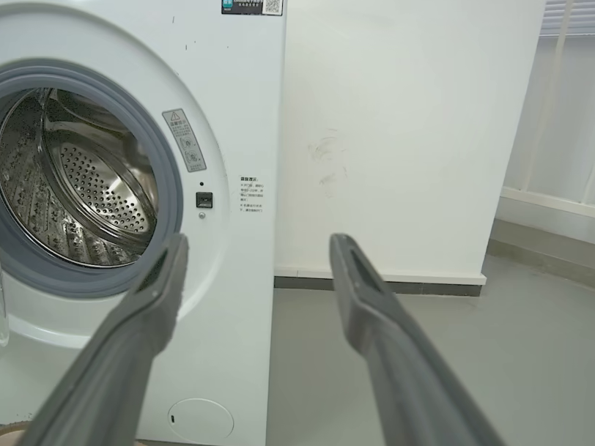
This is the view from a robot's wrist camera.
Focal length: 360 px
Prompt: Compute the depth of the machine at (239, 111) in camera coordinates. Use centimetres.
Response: 42.6

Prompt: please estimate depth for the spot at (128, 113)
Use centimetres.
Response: 43.5

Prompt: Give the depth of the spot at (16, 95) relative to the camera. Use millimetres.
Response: 455

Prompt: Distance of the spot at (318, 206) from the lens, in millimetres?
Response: 1103

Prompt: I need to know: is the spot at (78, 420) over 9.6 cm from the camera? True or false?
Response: false

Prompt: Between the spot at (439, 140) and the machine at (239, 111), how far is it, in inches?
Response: 30.7

